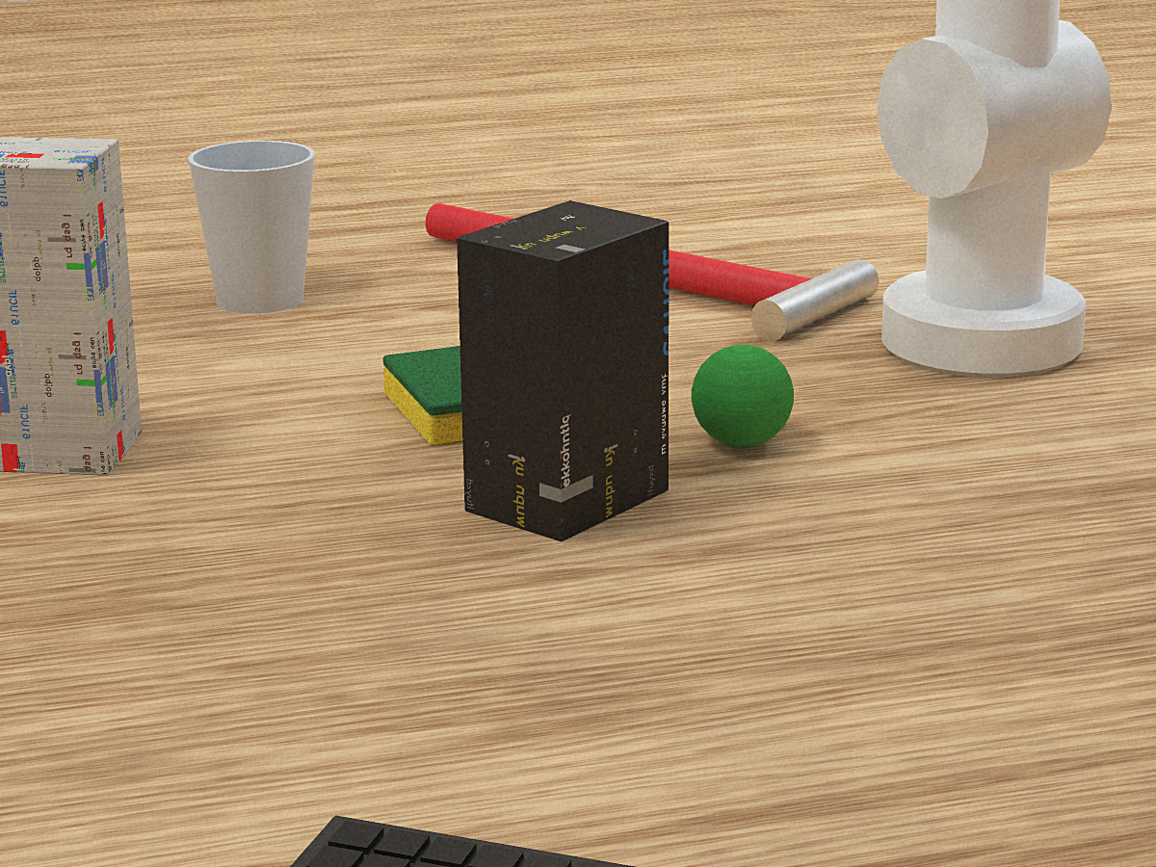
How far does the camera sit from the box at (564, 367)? about 1.19 metres
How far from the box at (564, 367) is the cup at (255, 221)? about 0.42 metres
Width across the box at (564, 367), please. about 0.11 metres
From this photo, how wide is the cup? about 0.07 metres
